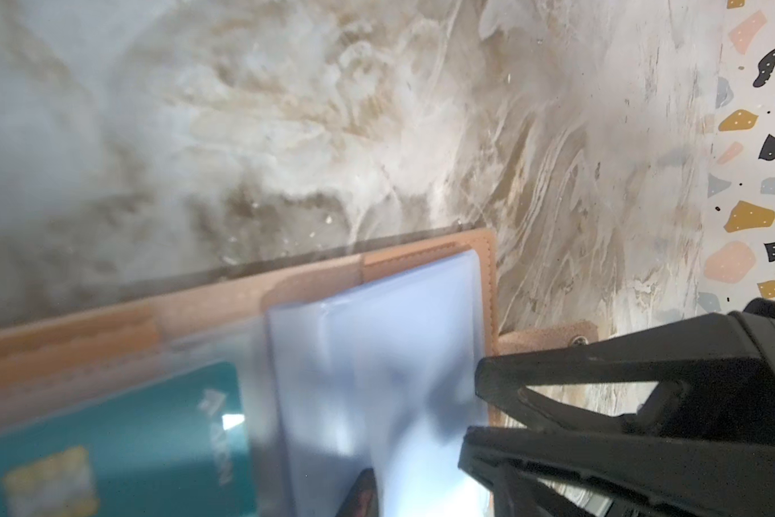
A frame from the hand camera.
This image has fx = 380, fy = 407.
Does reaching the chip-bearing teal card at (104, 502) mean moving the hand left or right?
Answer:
left
